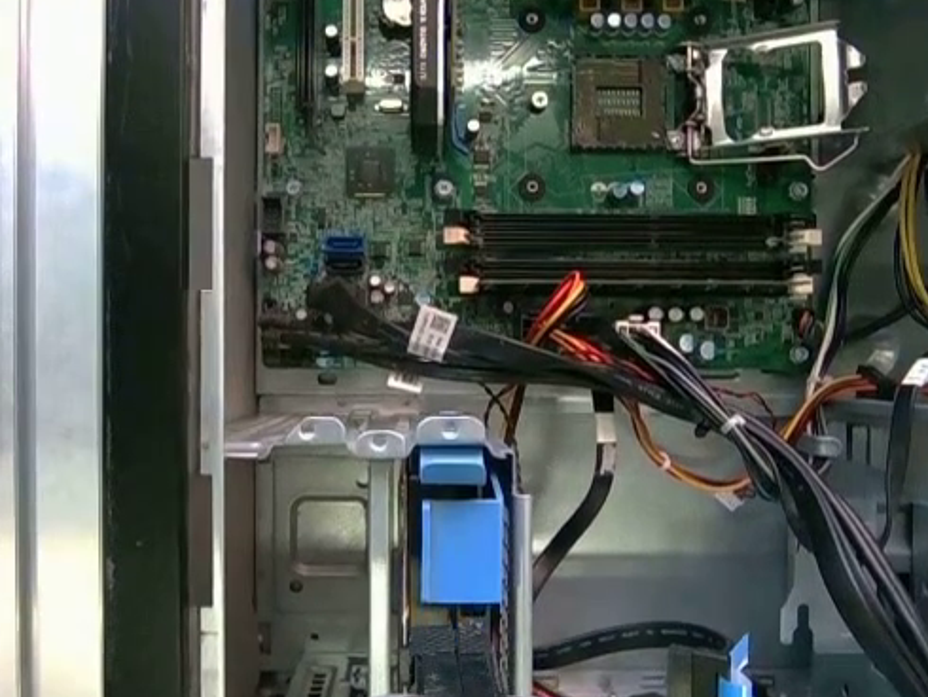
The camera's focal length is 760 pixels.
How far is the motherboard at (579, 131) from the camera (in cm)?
32.2
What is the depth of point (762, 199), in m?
0.330
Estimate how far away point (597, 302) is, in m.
0.326
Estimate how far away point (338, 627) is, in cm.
34.4
